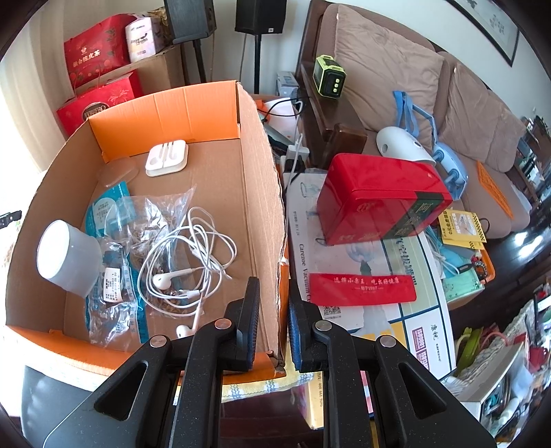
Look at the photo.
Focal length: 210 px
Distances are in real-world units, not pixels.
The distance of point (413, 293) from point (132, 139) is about 486 mm.
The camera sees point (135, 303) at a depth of 138 mm.
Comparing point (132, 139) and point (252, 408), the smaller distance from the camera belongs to point (252, 408).
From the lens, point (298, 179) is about 374 mm away.
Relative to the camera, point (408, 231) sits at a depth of 304 mm.
